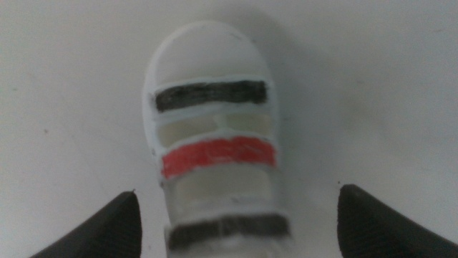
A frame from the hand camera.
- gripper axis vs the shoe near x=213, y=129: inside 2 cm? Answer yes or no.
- no
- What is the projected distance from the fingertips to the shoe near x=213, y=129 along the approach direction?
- Around 1 cm to go.
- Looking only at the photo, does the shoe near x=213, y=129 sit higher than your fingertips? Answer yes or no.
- Yes.
